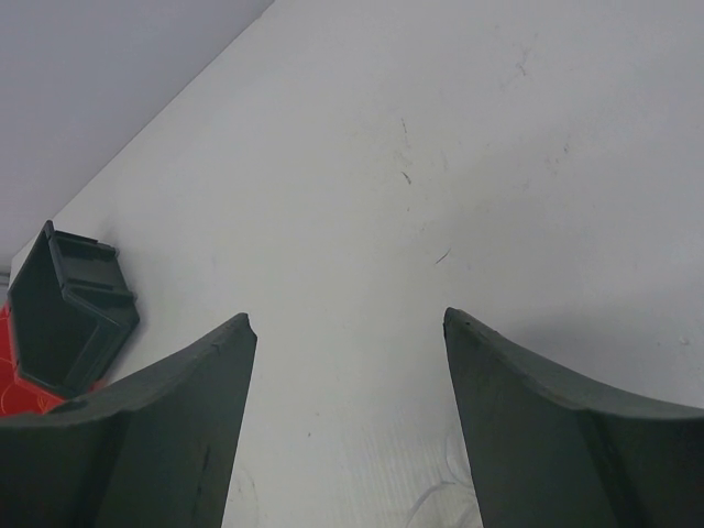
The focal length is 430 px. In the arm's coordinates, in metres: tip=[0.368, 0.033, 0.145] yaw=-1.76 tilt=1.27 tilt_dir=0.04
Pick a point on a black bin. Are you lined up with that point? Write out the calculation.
Black bin: at (89, 294)
Where the gripper would land if lowered vertically: (485, 354)
Gap right in the picture ≈ -0.406 m
Gap up in the picture ≈ 0.086 m
Picture right, in the arm's axes = (cos(yaw), sin(yaw)) = (cos(-1.76), sin(-1.76)) = (-0.188, -0.982)
Picture up, in the arm's axes = (-sin(yaw), cos(yaw)) = (0.982, -0.188)
Move = gap right * picture right + gap up * picture up = -0.406 * (-0.188, -0.982) + 0.086 * (0.982, -0.188) = (0.161, 0.383) m
Target = tip + move = (0.368, 0.033) + (0.161, 0.383) = (0.529, 0.416) m
Distance to move = sqrt(0.161^2 + 0.383^2) = 0.415 m
Lined up (within 0.02 m)? 0.415 >= 0.02, so no
